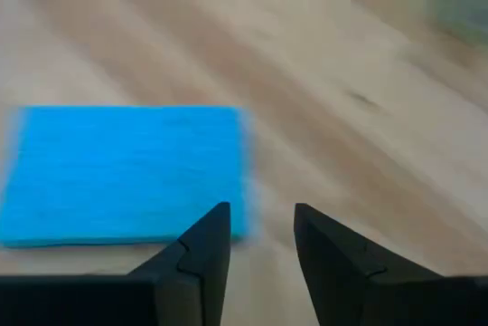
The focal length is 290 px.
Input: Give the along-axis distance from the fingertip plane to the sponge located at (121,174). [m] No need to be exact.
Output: 0.03 metres
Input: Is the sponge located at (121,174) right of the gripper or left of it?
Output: Left
